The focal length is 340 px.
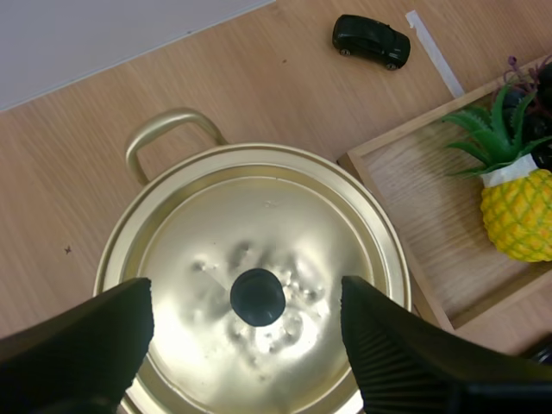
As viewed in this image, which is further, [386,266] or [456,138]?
[456,138]

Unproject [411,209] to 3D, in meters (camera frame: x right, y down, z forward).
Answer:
(0.104, 0.002, 0.269)

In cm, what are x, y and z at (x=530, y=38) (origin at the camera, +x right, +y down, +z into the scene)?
(23.4, -15.9, 31.4)

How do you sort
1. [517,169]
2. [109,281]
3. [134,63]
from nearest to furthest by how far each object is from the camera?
[109,281]
[517,169]
[134,63]

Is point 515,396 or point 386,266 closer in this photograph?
point 515,396

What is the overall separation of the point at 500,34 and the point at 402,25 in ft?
0.317

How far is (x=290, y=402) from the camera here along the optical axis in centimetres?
17.9

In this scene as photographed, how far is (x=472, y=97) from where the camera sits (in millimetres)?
272

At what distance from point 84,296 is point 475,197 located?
12.40 inches

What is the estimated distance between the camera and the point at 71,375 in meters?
0.073

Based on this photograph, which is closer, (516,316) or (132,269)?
(132,269)

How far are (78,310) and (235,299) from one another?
0.085 meters

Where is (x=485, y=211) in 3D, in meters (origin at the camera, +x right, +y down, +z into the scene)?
(0.152, 0.004, 0.250)

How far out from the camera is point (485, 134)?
23.2cm

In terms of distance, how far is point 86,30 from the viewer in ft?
0.878

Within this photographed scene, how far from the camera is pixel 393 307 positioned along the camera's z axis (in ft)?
0.288

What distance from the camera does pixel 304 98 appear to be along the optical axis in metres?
0.281

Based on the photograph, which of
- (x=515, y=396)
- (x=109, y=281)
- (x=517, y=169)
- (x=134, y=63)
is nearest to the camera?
(x=515, y=396)

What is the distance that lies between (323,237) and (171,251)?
0.086 m

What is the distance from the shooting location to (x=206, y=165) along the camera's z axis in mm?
189

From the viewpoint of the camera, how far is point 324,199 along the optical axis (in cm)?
19.9

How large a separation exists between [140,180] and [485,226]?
0.822ft
